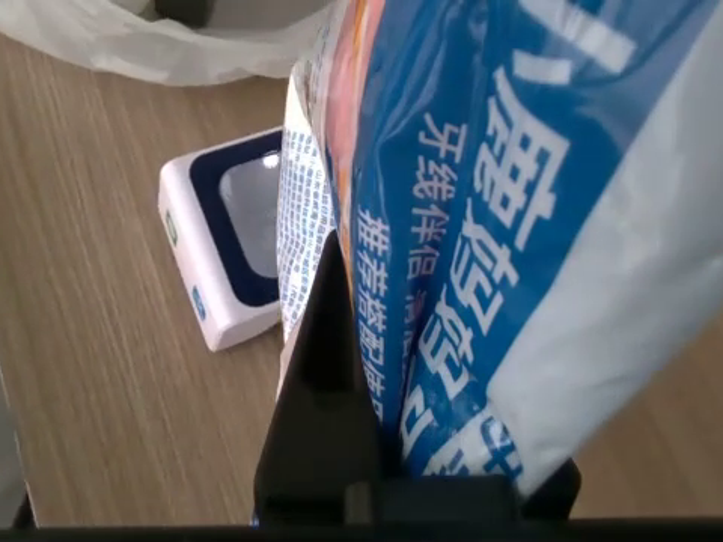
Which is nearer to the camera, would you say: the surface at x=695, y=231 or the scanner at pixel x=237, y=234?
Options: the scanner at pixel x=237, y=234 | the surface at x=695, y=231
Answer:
the surface at x=695, y=231
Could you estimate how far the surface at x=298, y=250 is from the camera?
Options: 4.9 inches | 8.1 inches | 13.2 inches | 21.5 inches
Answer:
4.9 inches
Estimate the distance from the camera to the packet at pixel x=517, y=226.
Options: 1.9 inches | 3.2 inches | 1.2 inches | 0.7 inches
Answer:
1.9 inches
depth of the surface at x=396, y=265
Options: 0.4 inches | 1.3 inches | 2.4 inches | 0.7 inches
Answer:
2.4 inches
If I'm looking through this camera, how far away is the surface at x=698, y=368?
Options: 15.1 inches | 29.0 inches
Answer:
15.1 inches
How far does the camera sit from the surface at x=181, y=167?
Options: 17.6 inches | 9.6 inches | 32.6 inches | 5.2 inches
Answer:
9.6 inches
